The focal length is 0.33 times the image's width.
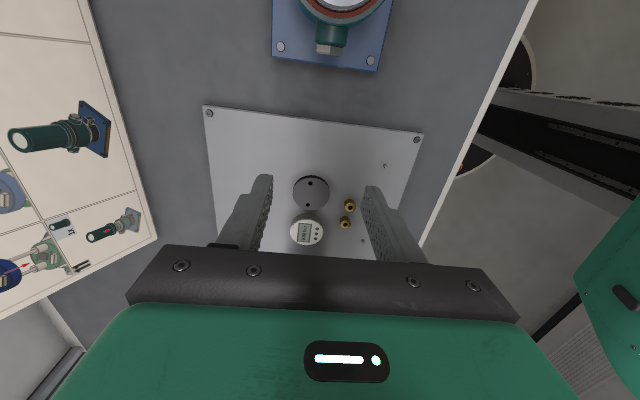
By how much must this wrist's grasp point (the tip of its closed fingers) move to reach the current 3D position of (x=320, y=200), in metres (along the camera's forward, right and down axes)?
(0.149, 0.002, 0.006)

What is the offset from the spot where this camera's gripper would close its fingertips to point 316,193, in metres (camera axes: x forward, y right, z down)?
(0.143, -0.004, -0.003)

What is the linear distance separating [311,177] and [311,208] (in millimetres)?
47

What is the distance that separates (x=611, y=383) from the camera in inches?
61.10

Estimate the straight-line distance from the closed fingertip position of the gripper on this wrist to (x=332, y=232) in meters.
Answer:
0.197

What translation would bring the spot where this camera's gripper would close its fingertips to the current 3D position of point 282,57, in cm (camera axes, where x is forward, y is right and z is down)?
(6.7, -3.6, -13.7)

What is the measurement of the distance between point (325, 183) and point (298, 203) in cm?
4.7

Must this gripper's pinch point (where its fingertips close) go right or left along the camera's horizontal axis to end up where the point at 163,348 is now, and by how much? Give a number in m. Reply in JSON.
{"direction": "left", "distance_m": 0.032}

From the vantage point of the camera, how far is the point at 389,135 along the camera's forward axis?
0.278m

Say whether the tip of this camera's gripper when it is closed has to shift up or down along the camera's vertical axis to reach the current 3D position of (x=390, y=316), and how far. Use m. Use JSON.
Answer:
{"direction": "down", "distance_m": 0.038}

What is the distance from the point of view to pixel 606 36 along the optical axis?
3.149 ft

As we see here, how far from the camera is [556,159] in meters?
0.533

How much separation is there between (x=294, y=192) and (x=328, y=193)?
0.148ft

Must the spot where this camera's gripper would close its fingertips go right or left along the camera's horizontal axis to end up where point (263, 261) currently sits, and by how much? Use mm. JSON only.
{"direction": "left", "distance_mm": 17}

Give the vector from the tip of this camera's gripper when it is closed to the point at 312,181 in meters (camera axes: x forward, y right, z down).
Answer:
(0.134, -0.009, -0.018)

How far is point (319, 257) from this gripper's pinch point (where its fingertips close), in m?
0.090

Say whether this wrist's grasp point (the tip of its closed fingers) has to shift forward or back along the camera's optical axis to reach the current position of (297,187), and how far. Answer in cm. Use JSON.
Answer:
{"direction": "forward", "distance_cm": 13.8}

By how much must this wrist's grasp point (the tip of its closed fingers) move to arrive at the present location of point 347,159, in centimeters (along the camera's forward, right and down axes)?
(12.8, 3.6, -4.6)

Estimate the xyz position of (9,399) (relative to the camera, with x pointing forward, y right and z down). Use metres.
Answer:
(0.405, -0.543, 0.349)

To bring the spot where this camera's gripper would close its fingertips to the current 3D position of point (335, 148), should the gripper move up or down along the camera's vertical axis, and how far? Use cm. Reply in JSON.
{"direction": "up", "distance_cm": 5.8}
